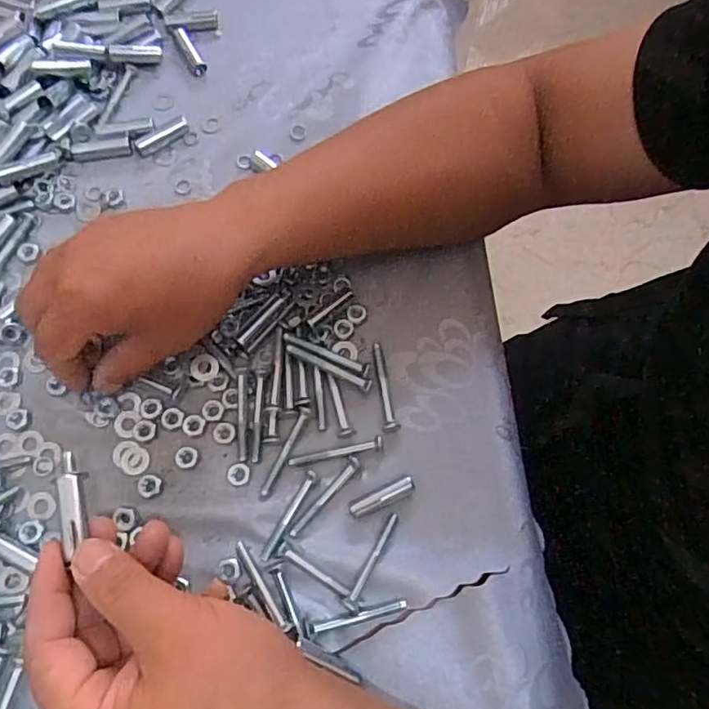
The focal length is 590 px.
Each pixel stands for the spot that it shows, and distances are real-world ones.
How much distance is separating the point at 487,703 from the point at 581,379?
0.310 metres

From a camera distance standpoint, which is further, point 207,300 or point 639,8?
point 639,8

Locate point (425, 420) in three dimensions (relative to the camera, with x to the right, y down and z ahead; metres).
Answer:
(0.043, 0.040, 0.361)

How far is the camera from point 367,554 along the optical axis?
13.10 inches

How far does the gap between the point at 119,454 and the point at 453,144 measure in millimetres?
271

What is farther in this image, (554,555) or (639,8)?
(639,8)

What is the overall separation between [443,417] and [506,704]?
6.14 inches

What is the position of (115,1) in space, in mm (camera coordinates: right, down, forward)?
(-185, -274, 458)

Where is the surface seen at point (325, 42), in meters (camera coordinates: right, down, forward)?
(-0.022, -0.241, 0.456)

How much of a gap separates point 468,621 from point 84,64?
45.0cm

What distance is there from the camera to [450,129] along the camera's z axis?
0.347 meters

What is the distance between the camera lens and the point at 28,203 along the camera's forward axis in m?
0.399

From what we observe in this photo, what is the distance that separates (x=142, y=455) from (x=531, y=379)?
0.362m

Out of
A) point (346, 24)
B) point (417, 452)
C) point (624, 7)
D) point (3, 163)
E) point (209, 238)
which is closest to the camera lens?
point (209, 238)

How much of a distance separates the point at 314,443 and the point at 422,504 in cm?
7.3

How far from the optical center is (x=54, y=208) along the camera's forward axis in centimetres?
40.2

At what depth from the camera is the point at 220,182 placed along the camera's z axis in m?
0.417

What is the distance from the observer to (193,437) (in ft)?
1.158

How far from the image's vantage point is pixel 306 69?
17.55 inches

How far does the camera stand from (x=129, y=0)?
0.458 m

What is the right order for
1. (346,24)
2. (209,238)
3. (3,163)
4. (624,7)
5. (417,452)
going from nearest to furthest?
(209,238)
(417,452)
(3,163)
(346,24)
(624,7)

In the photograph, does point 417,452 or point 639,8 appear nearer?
point 417,452

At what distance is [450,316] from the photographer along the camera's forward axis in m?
0.385
